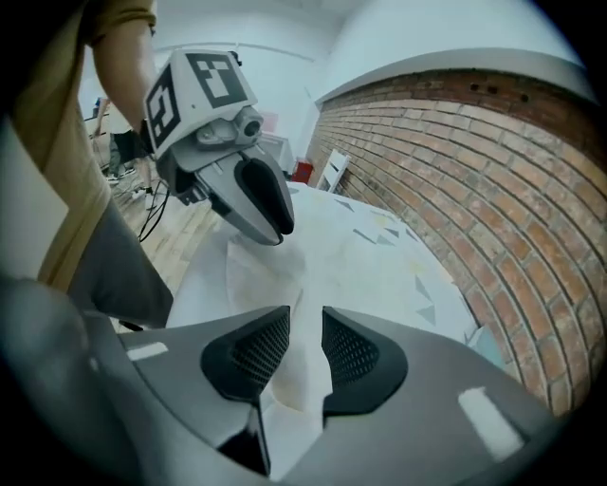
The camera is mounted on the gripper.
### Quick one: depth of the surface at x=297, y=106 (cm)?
179

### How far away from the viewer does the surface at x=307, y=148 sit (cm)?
227

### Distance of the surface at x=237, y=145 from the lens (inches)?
5

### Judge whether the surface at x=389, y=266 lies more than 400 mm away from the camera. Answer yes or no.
no

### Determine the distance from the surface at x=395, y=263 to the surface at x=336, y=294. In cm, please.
18

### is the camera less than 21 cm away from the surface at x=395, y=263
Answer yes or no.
no

